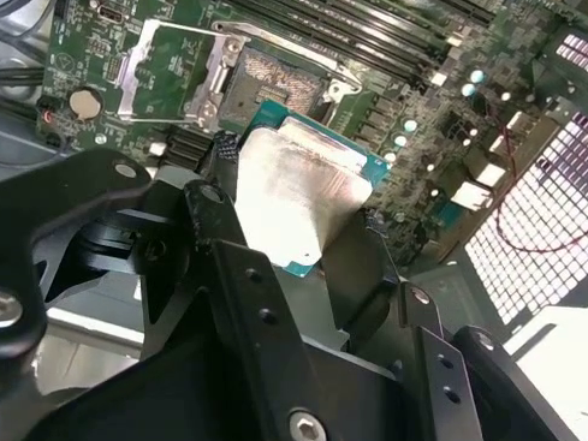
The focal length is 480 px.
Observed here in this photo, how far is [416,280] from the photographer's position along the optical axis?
0.343 m

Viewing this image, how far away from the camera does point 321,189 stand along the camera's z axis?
0.474 ft

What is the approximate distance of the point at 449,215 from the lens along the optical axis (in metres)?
0.366

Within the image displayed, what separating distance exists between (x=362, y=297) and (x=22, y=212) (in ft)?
0.274

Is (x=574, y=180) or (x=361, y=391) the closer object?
(x=361, y=391)

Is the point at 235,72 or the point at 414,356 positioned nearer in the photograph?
the point at 414,356

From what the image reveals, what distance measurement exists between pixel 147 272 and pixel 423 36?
0.251 meters

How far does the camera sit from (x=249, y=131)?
0.140m

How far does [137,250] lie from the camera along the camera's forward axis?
0.105 m

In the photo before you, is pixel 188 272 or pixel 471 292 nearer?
pixel 188 272

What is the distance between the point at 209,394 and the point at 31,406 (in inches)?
0.94

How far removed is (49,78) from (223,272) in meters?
0.283

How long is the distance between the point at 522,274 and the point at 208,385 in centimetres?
26.3

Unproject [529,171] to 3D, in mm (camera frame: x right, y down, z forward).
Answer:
(148, -31, 311)

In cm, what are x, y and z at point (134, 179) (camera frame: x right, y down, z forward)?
(-3.4, -0.9, 10.0)

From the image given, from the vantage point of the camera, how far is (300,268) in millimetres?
157

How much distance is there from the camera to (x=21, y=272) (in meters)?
0.065

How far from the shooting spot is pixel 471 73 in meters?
0.305

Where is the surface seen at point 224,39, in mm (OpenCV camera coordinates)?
(-42, -109, 284)

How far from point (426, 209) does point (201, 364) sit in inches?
12.68

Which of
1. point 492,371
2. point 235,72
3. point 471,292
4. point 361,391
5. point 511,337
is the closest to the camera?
point 361,391

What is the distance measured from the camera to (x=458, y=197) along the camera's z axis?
13.08 inches

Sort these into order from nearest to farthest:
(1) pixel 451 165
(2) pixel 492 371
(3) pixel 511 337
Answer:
(2) pixel 492 371 → (3) pixel 511 337 → (1) pixel 451 165
